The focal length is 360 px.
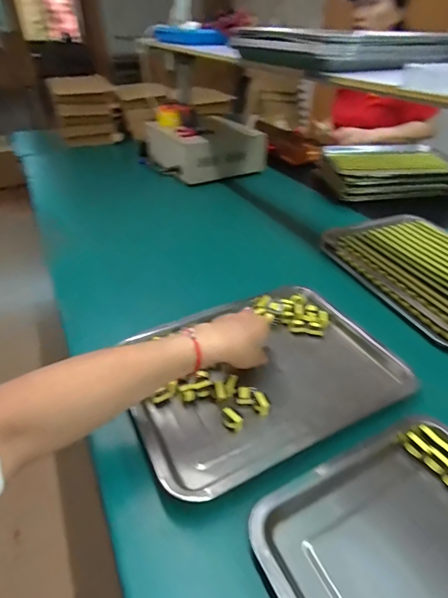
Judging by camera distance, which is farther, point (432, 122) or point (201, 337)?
point (432, 122)

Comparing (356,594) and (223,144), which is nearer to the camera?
(356,594)

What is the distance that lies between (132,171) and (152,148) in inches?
4.91

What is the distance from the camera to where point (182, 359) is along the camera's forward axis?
0.390m

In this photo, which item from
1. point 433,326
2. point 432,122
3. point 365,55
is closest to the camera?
point 365,55

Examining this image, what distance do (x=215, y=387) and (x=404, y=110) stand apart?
1.391 metres

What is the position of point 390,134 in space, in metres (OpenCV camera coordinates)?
(0.640, -0.632, 1.371)

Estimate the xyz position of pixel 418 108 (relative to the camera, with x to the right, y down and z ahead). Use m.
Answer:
(0.724, -0.706, 1.326)

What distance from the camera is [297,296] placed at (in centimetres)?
65.7

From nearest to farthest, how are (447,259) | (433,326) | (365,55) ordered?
(365,55) → (433,326) → (447,259)

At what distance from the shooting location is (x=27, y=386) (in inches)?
13.09

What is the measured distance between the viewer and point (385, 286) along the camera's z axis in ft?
2.276

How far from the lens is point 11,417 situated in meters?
0.317

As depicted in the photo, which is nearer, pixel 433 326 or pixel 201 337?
pixel 201 337

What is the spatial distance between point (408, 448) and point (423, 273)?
1.276ft

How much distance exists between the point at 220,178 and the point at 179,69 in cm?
44.6

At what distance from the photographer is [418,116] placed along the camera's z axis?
1341mm

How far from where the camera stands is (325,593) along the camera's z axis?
1.074 ft

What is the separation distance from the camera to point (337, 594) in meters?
0.329

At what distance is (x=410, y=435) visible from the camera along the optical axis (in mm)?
434

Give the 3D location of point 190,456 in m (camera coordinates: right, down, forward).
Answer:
(-0.039, 0.187, 0.424)

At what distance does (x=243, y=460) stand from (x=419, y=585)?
199 millimetres

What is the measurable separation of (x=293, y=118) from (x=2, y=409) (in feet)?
6.978
